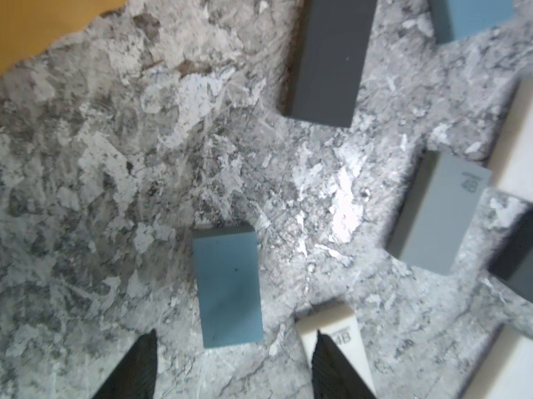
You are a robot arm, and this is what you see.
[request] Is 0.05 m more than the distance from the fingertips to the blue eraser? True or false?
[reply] True
